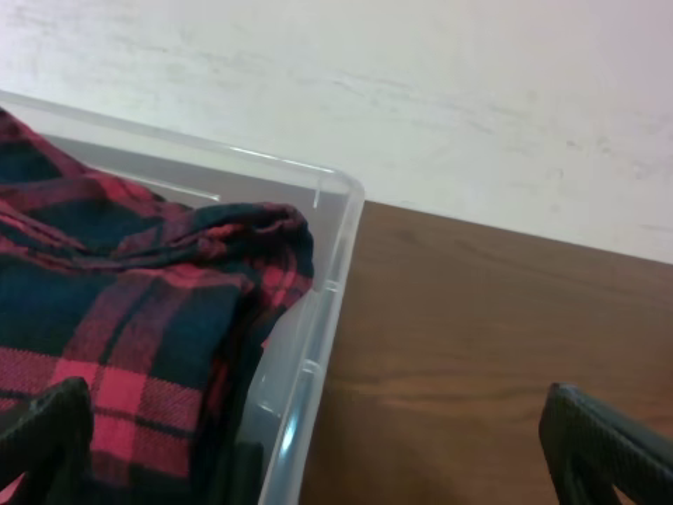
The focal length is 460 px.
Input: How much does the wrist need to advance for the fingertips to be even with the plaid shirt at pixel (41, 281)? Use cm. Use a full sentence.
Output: Moving straight along its axis, the tool tip reaches the level of the plaid shirt at pixel (41, 281) after 7.4cm.
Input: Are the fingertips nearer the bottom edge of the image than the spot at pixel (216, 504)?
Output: No.
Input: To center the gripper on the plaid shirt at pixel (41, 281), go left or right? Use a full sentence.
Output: Horizontally, the plaid shirt at pixel (41, 281) is offset from the gripper to the left.
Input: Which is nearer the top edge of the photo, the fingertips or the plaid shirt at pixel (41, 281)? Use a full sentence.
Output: The plaid shirt at pixel (41, 281) is nearer the top of the photo than the fingertips.
